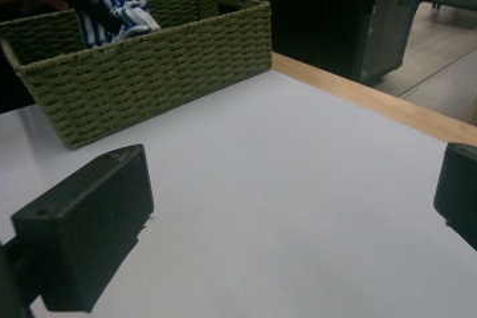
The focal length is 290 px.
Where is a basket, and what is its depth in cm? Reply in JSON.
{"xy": [143, 73], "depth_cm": 40.8}
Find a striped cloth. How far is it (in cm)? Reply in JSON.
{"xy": [134, 17], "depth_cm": 43.4}
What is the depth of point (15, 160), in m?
0.388
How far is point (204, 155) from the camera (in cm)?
38.0
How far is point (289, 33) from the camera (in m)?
1.336
